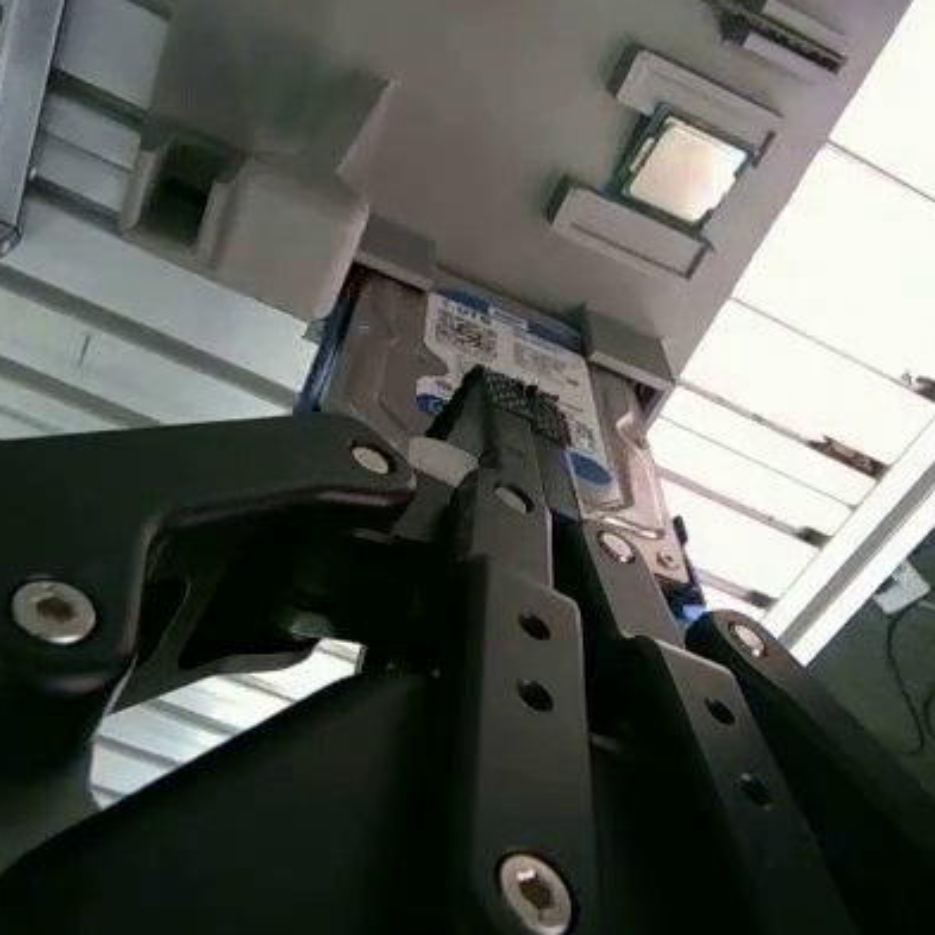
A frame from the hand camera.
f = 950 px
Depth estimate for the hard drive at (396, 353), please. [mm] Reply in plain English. The hard drive at (396, 353) appears at a camera distance of 272 millimeters.
